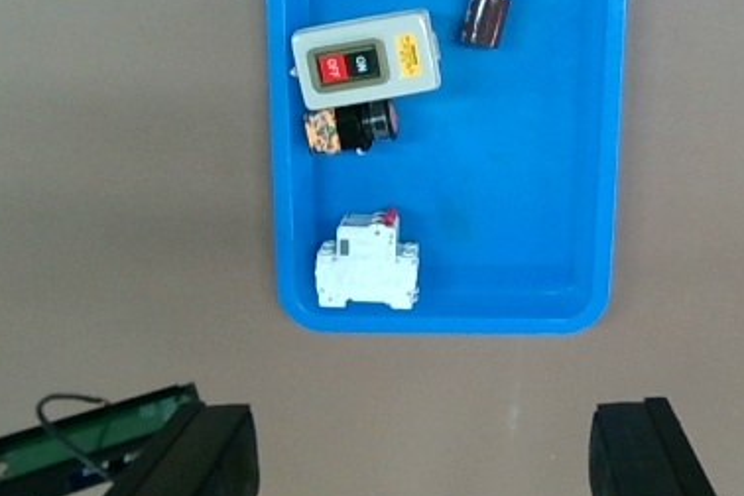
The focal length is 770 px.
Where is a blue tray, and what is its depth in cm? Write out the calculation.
Pixel: (498, 170)
Opposite edges: (272, 115), (619, 118)
Apparent span = sqrt((619 - 272)^2 + (118 - 115)^2) = 347 px
True span: about 26.1 cm
Distance from the camera = focal length * true span / apparent span = 770 * 26.1 / 347 = 57.9 cm
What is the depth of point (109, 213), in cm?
61.8
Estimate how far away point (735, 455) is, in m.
0.676
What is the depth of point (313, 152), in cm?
58.3
